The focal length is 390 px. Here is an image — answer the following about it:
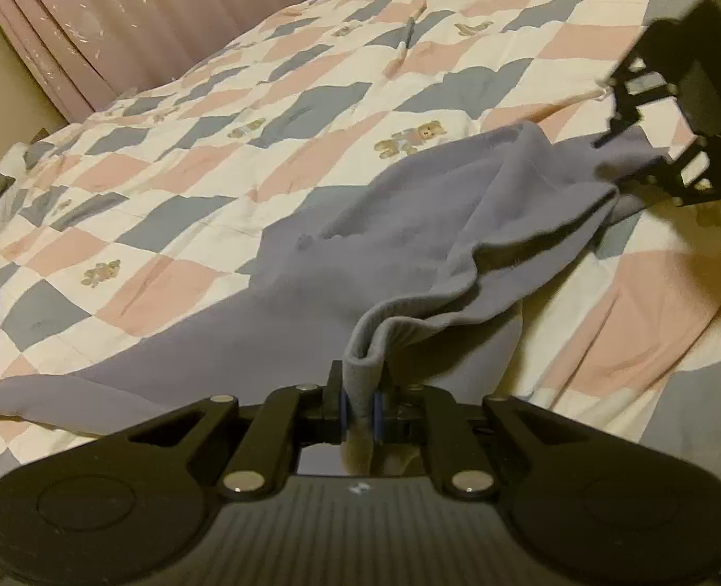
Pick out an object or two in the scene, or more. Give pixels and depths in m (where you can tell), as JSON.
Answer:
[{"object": "grey-blue garment", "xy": [393, 235]}, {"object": "checked quilt", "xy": [210, 151], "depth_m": 0.605}]

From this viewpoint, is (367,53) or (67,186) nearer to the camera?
(367,53)

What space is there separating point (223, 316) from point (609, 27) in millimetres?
690

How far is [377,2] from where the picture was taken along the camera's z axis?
0.748 metres

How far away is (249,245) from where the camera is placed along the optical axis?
441 mm

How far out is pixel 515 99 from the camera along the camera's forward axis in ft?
1.344

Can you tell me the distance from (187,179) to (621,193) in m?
0.600

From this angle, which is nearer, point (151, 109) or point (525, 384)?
point (525, 384)

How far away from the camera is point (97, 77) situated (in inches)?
53.26

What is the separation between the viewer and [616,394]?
0.665ft

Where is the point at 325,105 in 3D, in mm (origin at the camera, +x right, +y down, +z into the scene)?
(-54, -284, 542)

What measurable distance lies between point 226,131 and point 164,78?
4.397 ft

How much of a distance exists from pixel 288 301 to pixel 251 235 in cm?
18.7

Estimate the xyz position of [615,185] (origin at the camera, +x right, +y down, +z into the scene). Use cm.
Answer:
(21.2, -8.7, 26.5)

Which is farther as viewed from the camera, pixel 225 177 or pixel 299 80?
pixel 299 80

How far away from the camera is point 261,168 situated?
20.67 inches

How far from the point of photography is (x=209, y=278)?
0.428 metres

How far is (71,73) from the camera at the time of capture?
4.153ft
